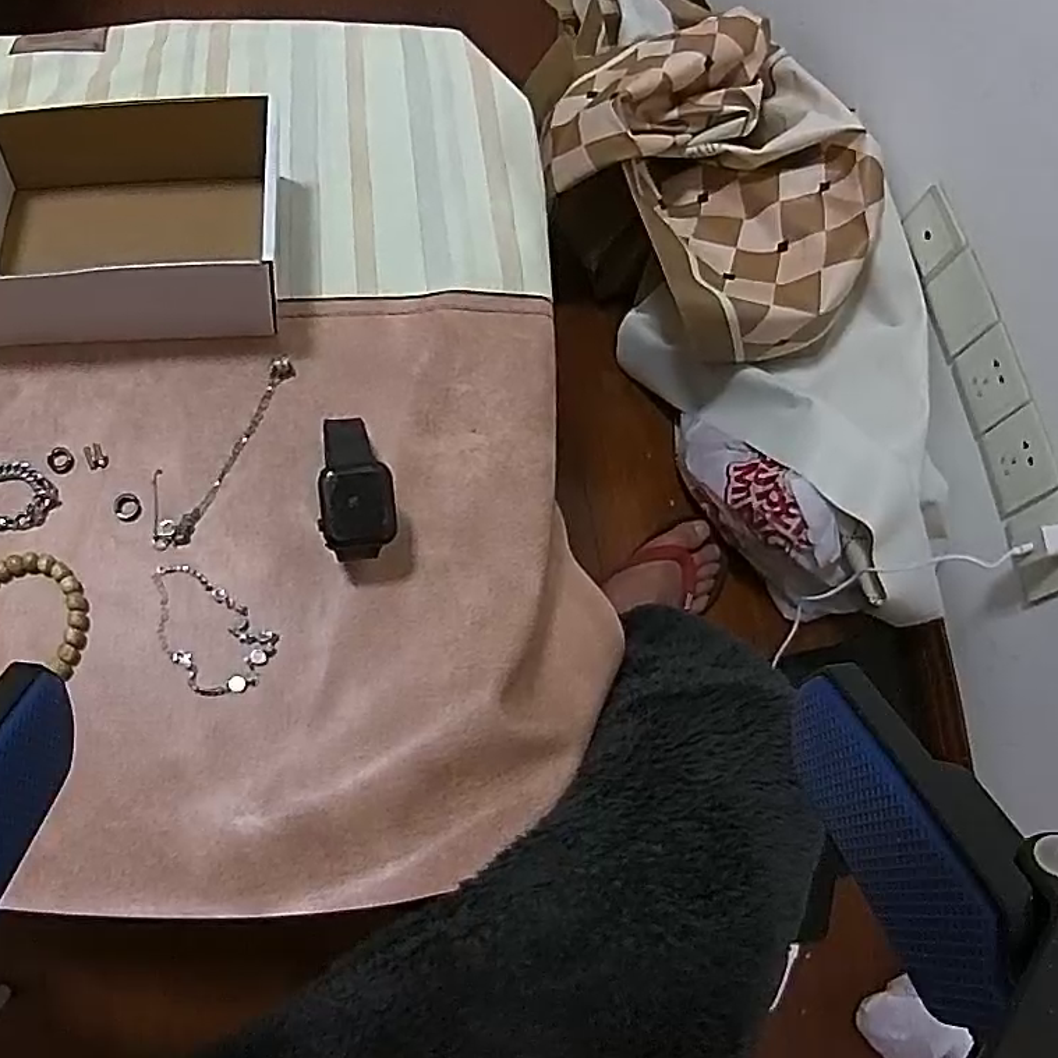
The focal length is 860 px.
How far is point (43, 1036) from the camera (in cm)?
63.9
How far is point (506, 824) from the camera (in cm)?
36.8
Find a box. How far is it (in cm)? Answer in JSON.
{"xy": [117, 216], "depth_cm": 48.7}
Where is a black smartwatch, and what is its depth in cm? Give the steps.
Location: (357, 512)
Endpoints: (358, 418), (358, 559)
Size in the image = 559 − 418 = 141 px
Real size ≈ 6.8 cm
Distance = focal length × real size ÷ size in the image = 860 × 6.8 ÷ 141 = 41.5 cm
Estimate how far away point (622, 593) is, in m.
0.794
